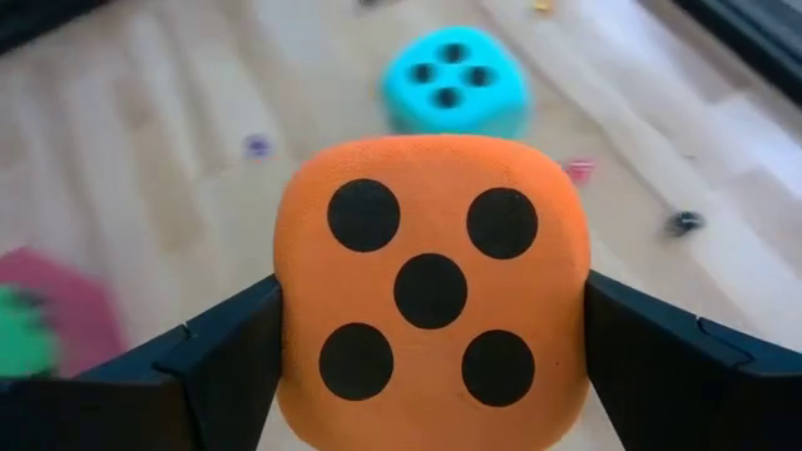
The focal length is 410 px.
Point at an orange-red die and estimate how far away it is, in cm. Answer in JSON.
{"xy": [432, 246], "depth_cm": 9.4}
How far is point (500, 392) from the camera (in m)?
0.091
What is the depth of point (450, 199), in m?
0.096
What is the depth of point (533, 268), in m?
0.094
